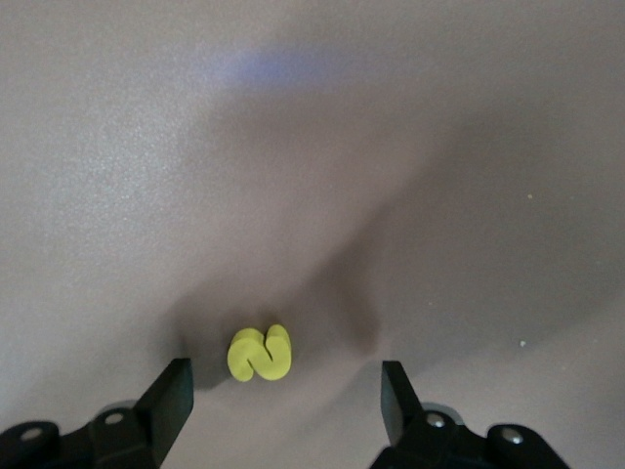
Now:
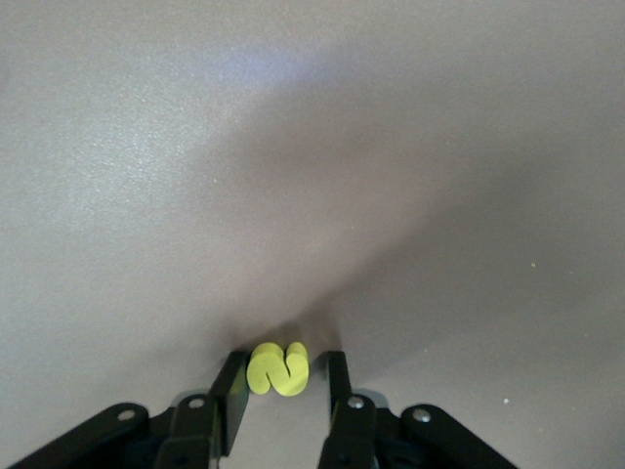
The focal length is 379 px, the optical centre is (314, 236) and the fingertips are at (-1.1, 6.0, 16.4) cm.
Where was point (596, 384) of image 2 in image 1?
[616, 313]
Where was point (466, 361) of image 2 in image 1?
[474, 308]
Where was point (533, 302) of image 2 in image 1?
[537, 236]
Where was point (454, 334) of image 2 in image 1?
[458, 283]
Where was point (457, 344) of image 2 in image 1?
[462, 292]
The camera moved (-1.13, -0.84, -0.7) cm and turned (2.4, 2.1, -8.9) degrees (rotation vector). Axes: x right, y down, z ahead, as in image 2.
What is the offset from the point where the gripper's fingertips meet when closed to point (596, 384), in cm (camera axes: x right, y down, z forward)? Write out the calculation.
Same point in image 1: (616, 313)
Lens distortion: small
With the camera's turn undone = (616, 313) rotated by (-2.4, -2.1, 8.9) degrees = (581, 372)
Shift in x = 581 - 596 = -15 px
Pixels from centre = 581 - 314 = 267 px
Depth = (focal length · move right - pixels from centre · move ahead) / shift = (379 · (-1.13) - 267 · (-0.7)) / (-15) = (-428.27 - (-186.9)) / (-15) = -241.37 / (-15) = 16.1 cm
Right of the camera ≈ 12.1 cm
Down from the camera ≈ 6.4 cm
Offset = (right, down, depth) - fingertips = (12.1, 6.4, 16.1) - (-1.1, 6.0, 16.4) = (13.2, 0.4, -0.3) cm
Would the fingertips close on that exact spot? no
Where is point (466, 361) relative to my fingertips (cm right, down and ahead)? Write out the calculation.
Same point in image 1: (474, 308)
Lens distortion: small
With the camera's turn undone = (474, 308) rotated by (-2.4, -2.1, 8.9) degrees = (445, 346)
Shift in x = 445 - 466 = -21 px
Pixels from centre = 445 - 314 = 131 px
Depth = (focal length · move right - pixels from centre · move ahead) / shift = (379 · (-1.13) - 131 · (-0.7)) / (-21) = (-428.27 - (-91.7)) / (-21) = -336.57 / (-21) = 16.0 cm
Right of the camera = (x - centre x) · depth / focal length = (466 - 314) · 16.0 / 379 = 6.4 cm
Down from the camera = (y - centre y) · depth / focal length = (361 - 236) · 16.0 / 379 = 5.3 cm
Offset = (right, down, depth) - fingertips = (6.4, 5.3, 16.0) - (-1.1, 6.0, 16.4) = (7.5, -0.7, -0.4) cm
Would the fingertips close on that exact spot? no
